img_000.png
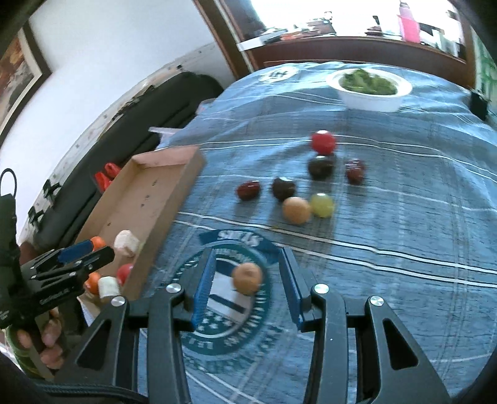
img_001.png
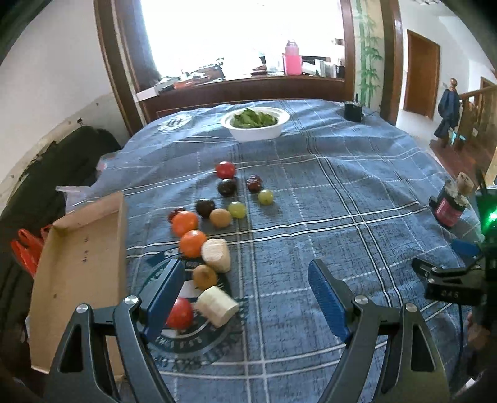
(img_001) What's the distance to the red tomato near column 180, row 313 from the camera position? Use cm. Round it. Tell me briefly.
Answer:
Around 15 cm.
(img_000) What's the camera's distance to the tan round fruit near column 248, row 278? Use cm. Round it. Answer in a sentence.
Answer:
It's roughly 15 cm from the lens.
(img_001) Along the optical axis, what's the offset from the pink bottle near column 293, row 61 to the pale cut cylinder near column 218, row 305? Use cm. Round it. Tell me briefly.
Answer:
About -48 cm.
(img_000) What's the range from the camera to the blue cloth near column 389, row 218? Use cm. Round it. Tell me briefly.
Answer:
Estimated at 15 cm.
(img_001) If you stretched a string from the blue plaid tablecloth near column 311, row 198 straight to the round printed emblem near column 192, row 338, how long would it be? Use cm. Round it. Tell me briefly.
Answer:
Somewhere around 24 cm.
